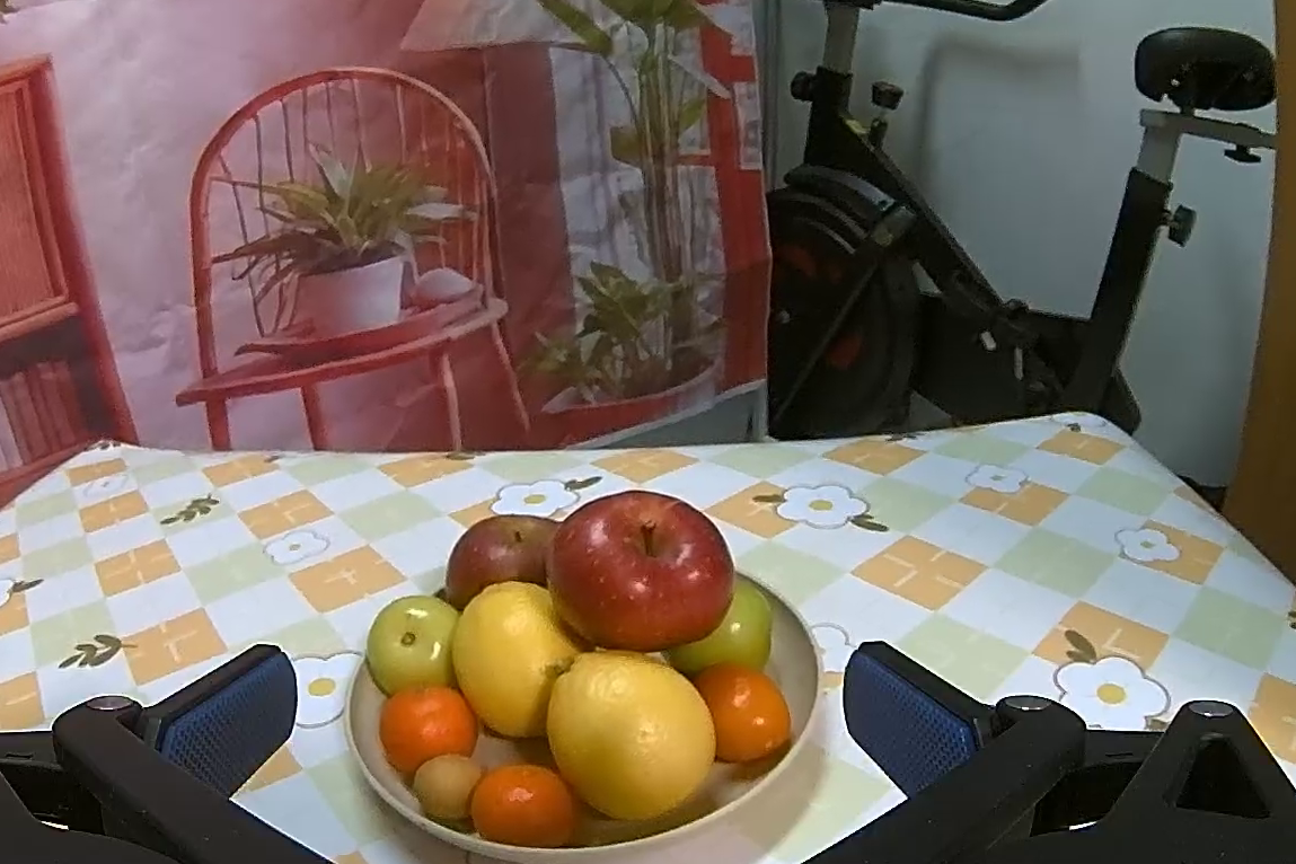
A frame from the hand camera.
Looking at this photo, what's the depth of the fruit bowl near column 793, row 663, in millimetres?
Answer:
337 millimetres
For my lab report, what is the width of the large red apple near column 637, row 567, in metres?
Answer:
0.067 metres
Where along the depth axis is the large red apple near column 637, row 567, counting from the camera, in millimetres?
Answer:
289 millimetres
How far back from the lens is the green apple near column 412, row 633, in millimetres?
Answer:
341 millimetres
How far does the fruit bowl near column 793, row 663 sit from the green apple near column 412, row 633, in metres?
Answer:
0.160 metres
